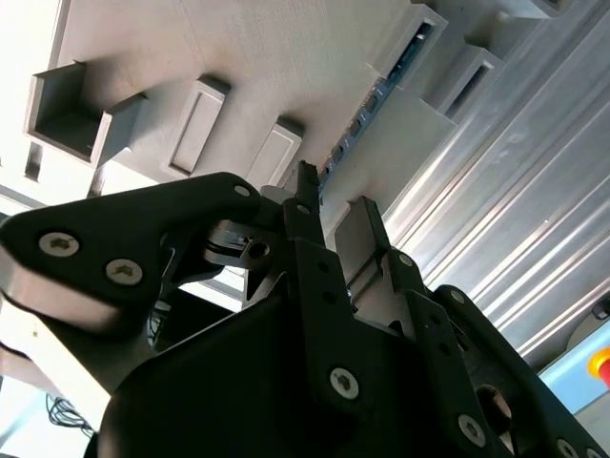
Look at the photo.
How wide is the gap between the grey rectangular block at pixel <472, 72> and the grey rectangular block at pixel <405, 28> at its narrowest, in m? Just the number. 0.02
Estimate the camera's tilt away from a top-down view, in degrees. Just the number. 32
